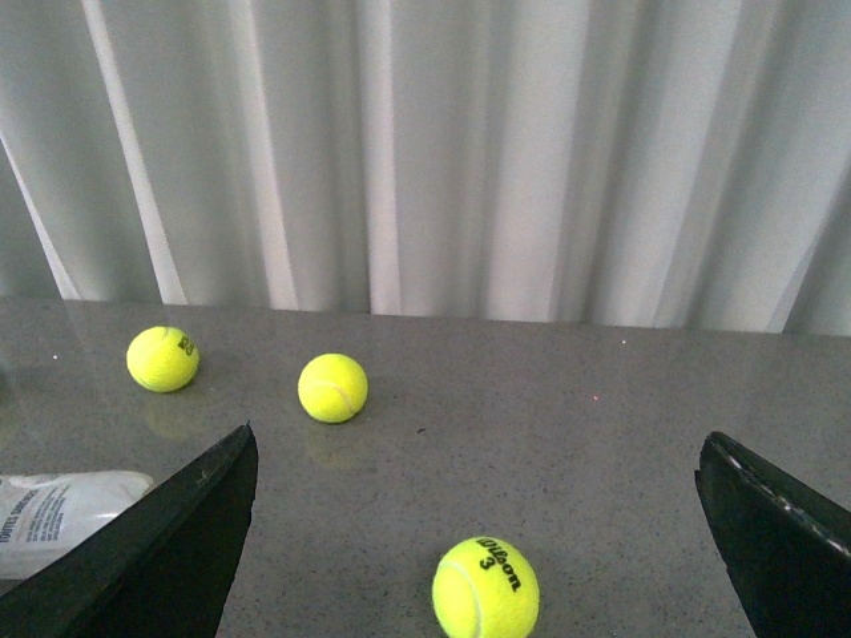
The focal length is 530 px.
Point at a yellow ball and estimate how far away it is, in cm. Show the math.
Location: (486, 597)
Opposite edges: (432, 587), (537, 587)
Size in pixels = 537 - 432 = 105 px
Physical size ≈ 6.7 cm
Distance = focal length * physical size / size in pixels = 530 * 6.7 / 105 = 33.8 cm
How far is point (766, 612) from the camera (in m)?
0.082
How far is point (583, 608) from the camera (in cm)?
36.8
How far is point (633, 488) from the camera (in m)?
0.464
